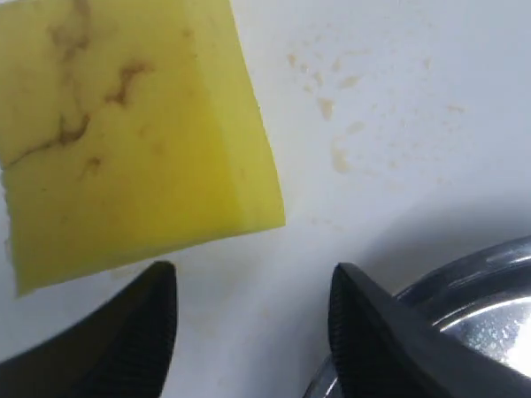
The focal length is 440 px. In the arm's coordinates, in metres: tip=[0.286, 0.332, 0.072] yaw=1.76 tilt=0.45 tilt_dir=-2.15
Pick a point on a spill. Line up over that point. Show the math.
Spill: pixel (327, 107)
Spot straight below the gripper: (305, 261)
Error right in the picture ≈ 0.007 m
Error up in the picture ≈ 0.069 m
Picture right, in the arm's axes = (cos(yaw), sin(yaw)) = (cos(1.76), sin(1.76)) = (-0.188, 0.982)
Picture up, in the arm's axes = (-sin(yaw), cos(yaw)) = (-0.982, -0.188)
Move = error right · picture right + error up · picture up = 0.007 · (-0.188, 0.982) + 0.069 · (-0.982, -0.188) = (-0.069, -0.006) m
New position = tip + move = (0.286, 0.332) + (-0.069, -0.006) = (0.217, 0.326) m
Length of the move = √((-0.069)² + (-0.006)²) = 0.069 m
Lined up before moving (within 0.02 m)? 0.069 ≥ 0.02, so no
